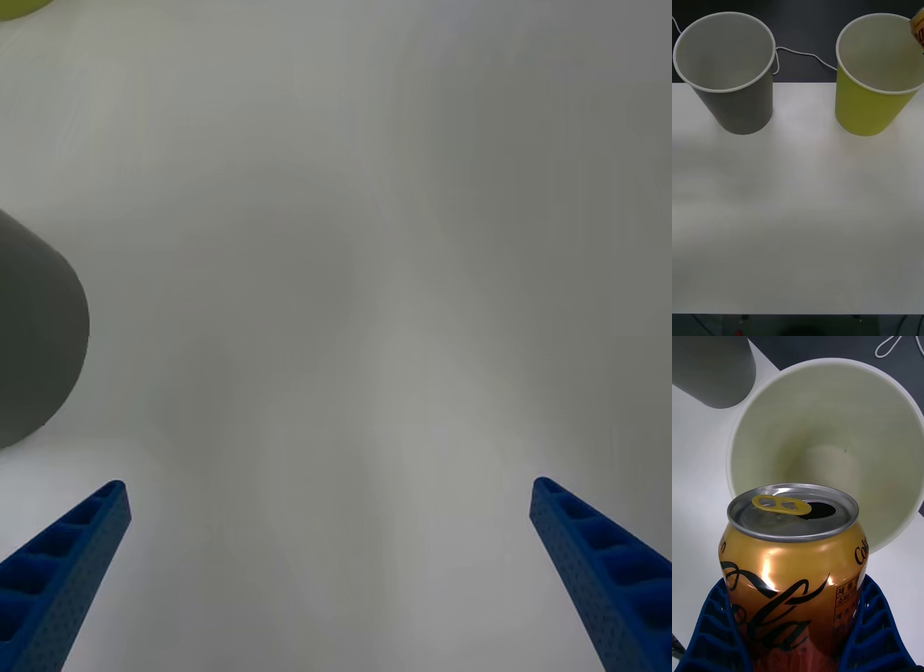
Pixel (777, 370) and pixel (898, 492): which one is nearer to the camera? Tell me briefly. Pixel (898, 492), I think.
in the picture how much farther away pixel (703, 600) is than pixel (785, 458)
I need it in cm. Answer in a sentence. That's about 9.9 cm.
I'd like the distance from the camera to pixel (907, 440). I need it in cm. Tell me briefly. Approximately 22.2 cm.
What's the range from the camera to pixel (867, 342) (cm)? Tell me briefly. About 107.1 cm from the camera.
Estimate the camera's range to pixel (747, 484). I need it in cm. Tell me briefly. 25.8 cm from the camera.
